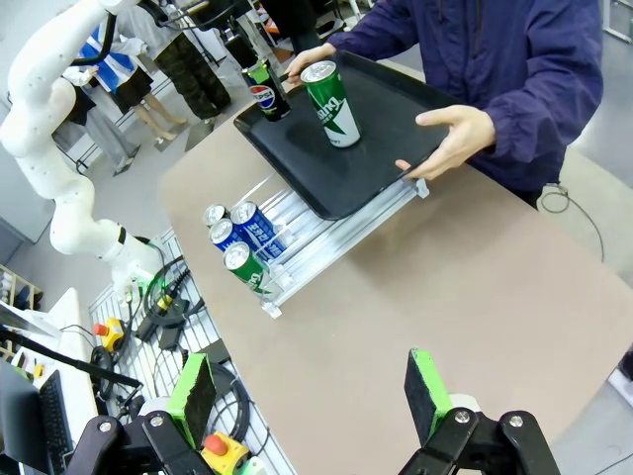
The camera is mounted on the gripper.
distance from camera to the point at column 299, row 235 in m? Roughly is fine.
Around 0.72 metres.

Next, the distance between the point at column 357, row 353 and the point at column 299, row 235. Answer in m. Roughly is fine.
Around 0.28 metres.

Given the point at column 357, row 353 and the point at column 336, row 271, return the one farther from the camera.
The point at column 336, row 271.

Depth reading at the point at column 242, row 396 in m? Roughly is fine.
Around 0.75 metres.

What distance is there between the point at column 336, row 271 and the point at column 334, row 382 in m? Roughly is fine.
Around 0.20 metres.

